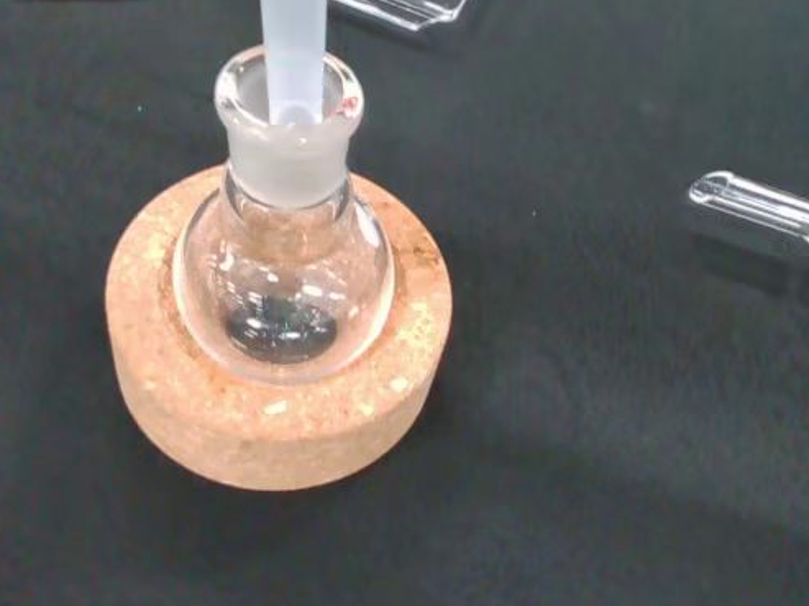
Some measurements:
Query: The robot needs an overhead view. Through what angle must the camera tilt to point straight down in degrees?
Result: 34 degrees
